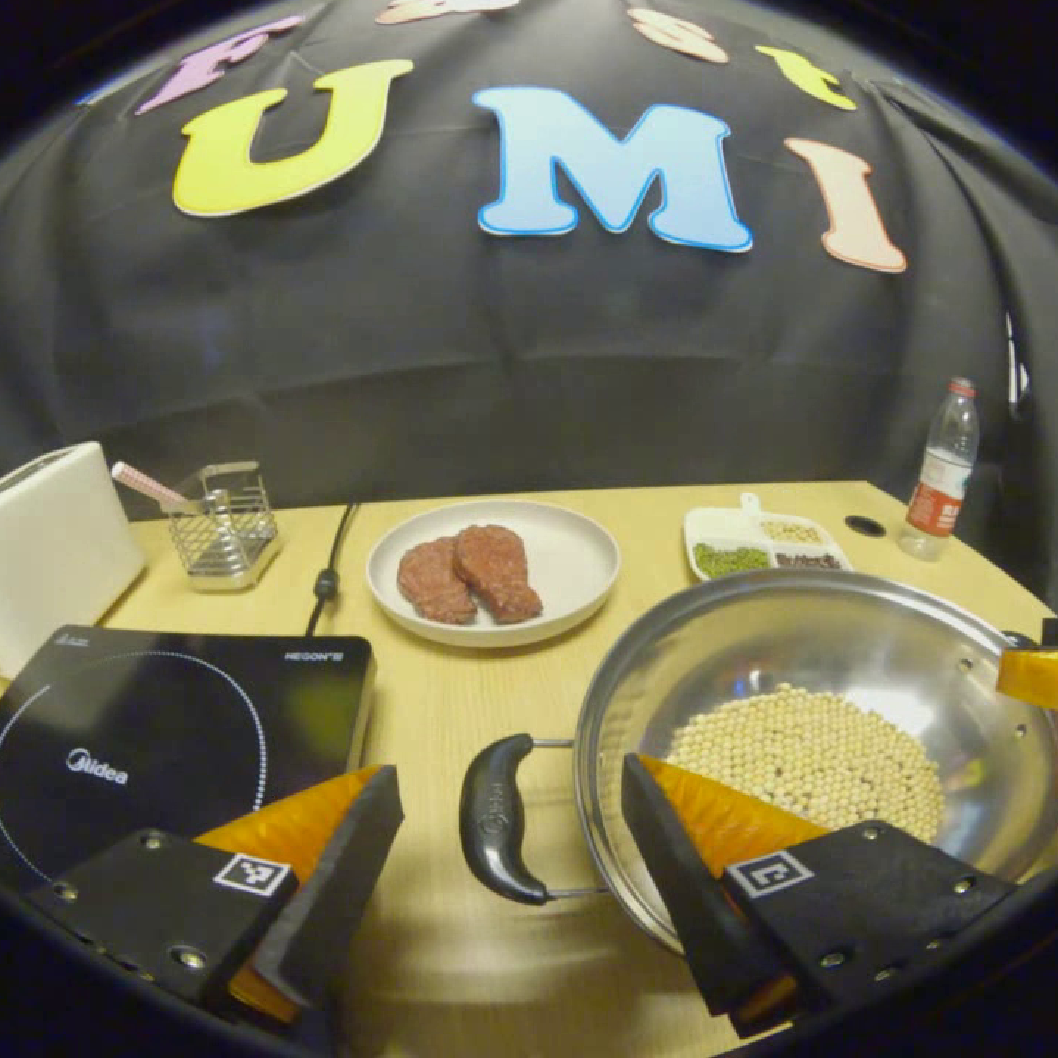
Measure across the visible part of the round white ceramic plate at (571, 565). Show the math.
True size ≈ 21.2 cm
Opposite edges: (367, 574), (617, 574)
Size in pixels = 617 − 367 = 250 px
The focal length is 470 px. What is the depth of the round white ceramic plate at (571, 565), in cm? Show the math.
Distance from the camera = focal length × true size / size in pixels = 470 × 21.2 / 250 = 39.9 cm
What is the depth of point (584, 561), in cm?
41.7
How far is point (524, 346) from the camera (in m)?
0.53
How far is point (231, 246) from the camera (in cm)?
39.8
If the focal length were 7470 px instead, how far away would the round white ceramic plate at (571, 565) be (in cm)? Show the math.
Distance from the camera = focal length × true size / size in pixels = 7470 × 21.2 / 250 = 633.5 cm
